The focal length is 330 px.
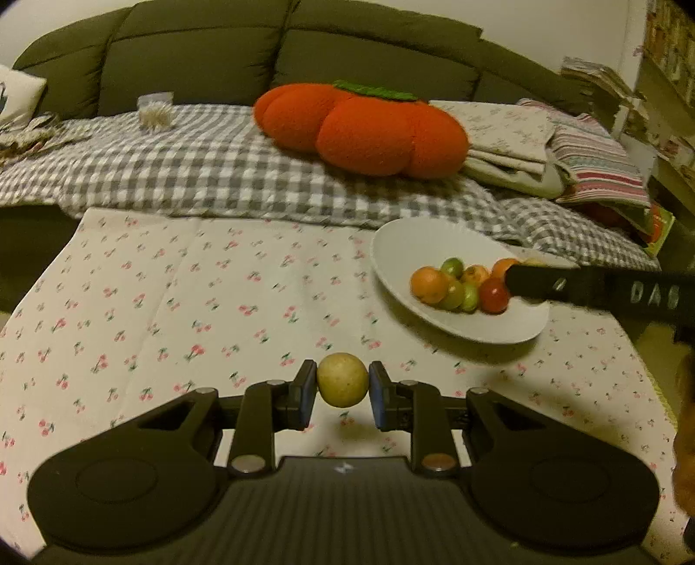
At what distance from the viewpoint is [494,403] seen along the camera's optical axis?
0.084m

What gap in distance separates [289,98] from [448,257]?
304mm

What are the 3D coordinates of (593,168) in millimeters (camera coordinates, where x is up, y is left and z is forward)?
(276, -555, 521)

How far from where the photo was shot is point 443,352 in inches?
11.07

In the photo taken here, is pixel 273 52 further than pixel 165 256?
Yes

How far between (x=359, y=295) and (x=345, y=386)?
0.189 metres

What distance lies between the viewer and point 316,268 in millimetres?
343

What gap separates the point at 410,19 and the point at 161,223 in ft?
2.905

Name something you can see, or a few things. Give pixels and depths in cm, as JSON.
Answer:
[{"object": "pale yellow fruit", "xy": [342, 380], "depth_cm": 13.8}, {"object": "cherry-print tablecloth", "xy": [195, 277], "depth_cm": 30.3}]

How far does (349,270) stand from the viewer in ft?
1.147

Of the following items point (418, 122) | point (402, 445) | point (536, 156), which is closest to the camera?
point (402, 445)

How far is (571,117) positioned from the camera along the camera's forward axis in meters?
0.620

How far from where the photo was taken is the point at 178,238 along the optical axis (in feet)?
1.139

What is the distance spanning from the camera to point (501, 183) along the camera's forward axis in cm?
58.7

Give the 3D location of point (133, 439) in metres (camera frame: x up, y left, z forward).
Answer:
(-0.035, 0.050, 0.059)

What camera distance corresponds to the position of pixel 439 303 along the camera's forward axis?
30.9 cm

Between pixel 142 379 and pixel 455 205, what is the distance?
452 mm

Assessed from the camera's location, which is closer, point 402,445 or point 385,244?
point 402,445
